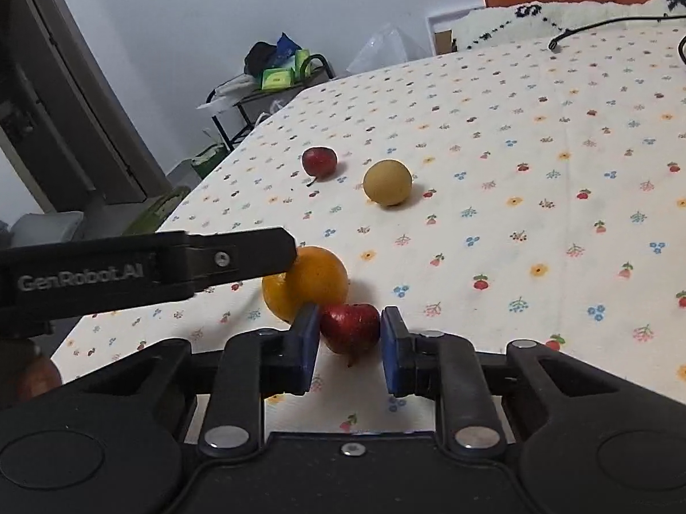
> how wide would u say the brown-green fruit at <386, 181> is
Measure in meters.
0.027
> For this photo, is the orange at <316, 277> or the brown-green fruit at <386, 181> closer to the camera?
orange
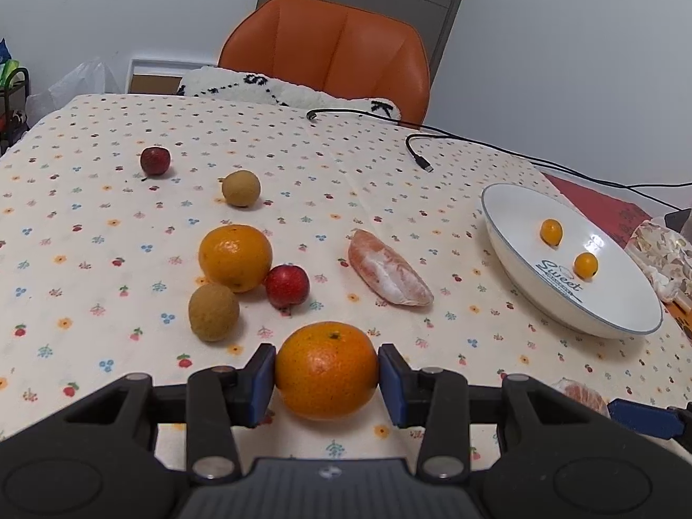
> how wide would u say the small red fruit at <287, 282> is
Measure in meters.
0.023
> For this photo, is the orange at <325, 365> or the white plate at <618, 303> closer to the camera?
orange
